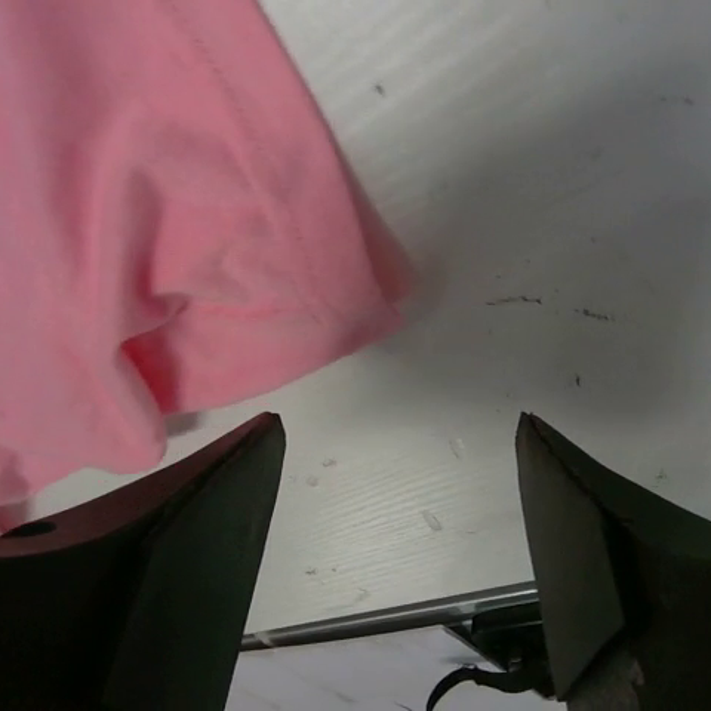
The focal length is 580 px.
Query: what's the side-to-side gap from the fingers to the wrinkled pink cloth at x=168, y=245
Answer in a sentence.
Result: The left-right offset of the wrinkled pink cloth at x=168, y=245 with respect to the end effector is 0.065 metres to the left.
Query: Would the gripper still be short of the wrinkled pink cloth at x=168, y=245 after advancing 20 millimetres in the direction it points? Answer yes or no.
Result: Yes.
